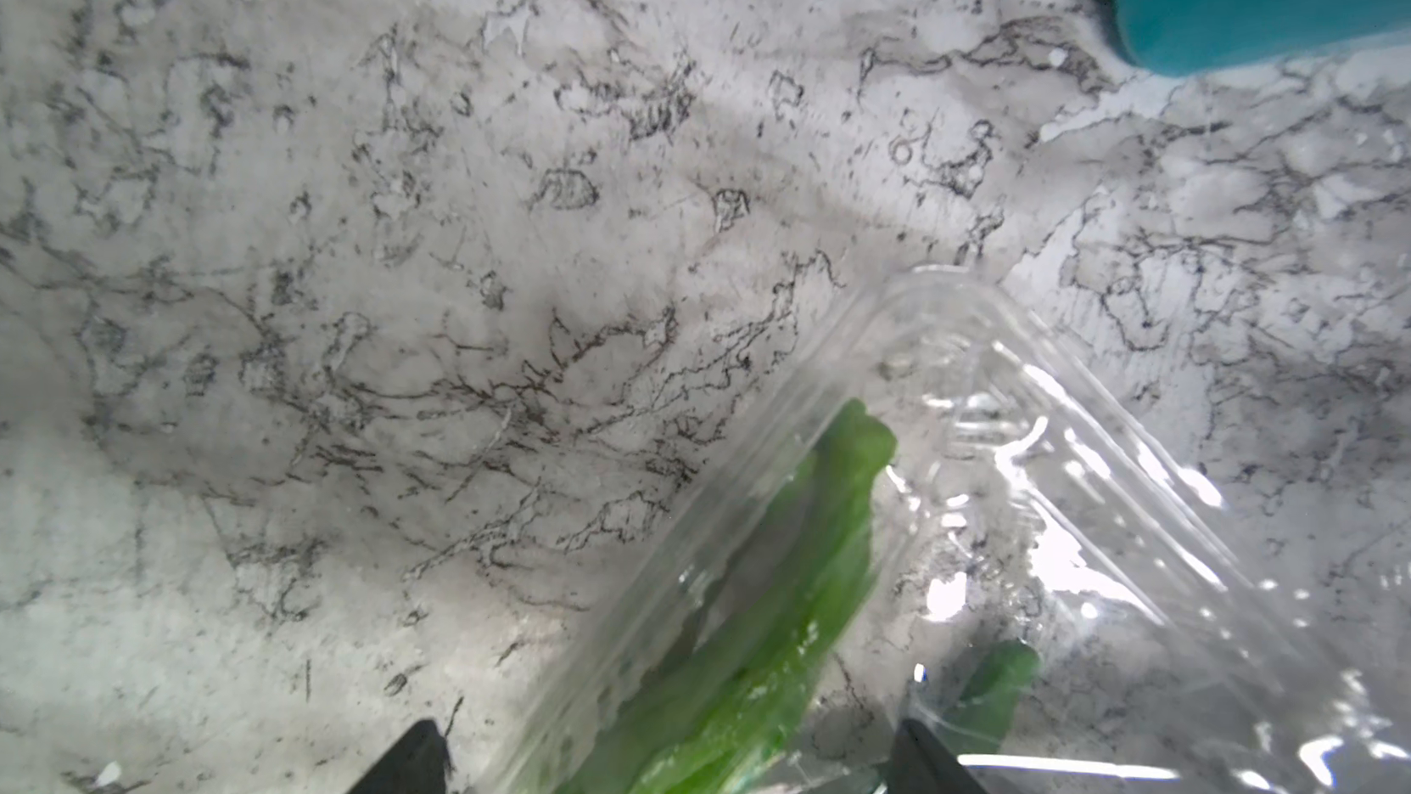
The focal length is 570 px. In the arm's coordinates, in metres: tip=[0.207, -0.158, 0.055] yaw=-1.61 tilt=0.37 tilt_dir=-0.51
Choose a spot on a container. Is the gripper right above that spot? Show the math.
Container: pixel (1138, 626)
Where the gripper would land: (617, 609)
Error right in the image ≈ 0.153 m
Error up in the image ≈ -0.015 m
Image right, in the arm's axes = (cos(yaw), sin(yaw)) = (cos(-1.61), sin(-1.61)) = (-0.039, -0.999)
Image up, in the arm's axes = (-sin(yaw), cos(yaw)) = (0.999, -0.039)
Move = error right · image right + error up · image up = 0.153 · (-0.039, -0.999) + (-0.015) · (0.999, -0.039) = (-0.021, -0.152) m
New position = tip + move = (0.207, -0.158) + (-0.021, -0.152) = (0.186, -0.310) m
Length of the move = √((-0.021)² + (-0.152)²) = 0.153 m
Lined up (within 0.02 m)? 0.153 ≥ 0.02, so no
